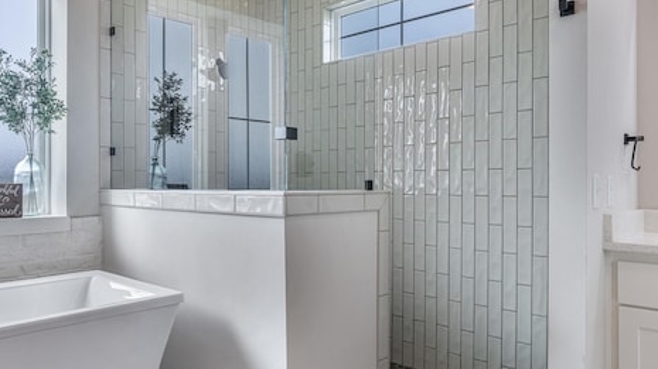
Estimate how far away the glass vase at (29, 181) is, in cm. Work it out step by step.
Opposite edges: (27, 154), (34, 215)
True span ≈ 34.3 cm
Span in the image = √((34 − 27)² + (215 − 154)²) = 61 px
Focal length ≈ 500 px
Distance = focal length × true span ÷ span in the image = 500 × 34.3 ÷ 61 = 281.1 cm
